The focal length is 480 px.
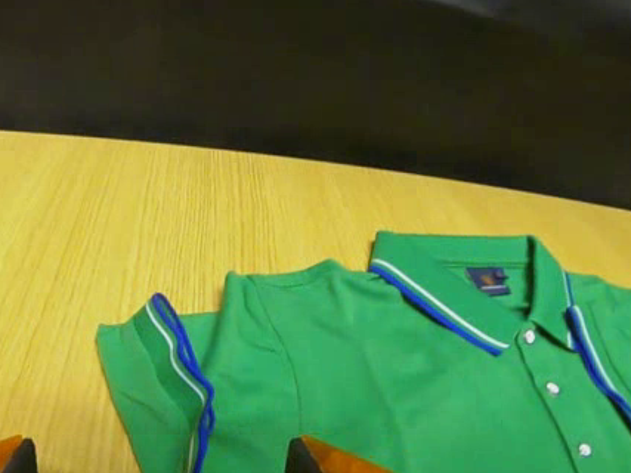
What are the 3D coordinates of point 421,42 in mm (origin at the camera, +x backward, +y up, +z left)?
(-367, 181, -100)

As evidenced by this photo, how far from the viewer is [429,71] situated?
390 mm

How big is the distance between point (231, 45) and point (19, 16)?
0.17 m

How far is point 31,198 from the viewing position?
0.25 meters

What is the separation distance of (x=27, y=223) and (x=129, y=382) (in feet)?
0.42

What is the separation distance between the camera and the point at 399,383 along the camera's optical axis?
213 mm

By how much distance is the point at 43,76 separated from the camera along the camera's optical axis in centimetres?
31.2

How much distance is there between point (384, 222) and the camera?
32.4 cm

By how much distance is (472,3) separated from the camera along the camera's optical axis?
34.5cm

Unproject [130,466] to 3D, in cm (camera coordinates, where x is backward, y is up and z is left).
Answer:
(-14.6, -9.8, 6.1)

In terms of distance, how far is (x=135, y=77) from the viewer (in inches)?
13.22

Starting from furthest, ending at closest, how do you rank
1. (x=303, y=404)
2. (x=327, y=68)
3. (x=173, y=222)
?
(x=327, y=68), (x=173, y=222), (x=303, y=404)

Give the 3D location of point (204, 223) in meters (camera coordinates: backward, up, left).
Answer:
(-0.274, 0.008, 0.065)

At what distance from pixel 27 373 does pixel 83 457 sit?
49mm

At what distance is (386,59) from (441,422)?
1.022 ft

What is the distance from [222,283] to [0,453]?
6.01 inches

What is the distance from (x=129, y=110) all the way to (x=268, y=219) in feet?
0.57

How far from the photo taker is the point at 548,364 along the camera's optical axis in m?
0.24

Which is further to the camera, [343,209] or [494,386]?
[343,209]

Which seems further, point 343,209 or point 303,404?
point 343,209

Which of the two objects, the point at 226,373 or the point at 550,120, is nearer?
the point at 226,373

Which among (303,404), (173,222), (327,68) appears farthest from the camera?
(327,68)

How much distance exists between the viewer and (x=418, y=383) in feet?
0.71
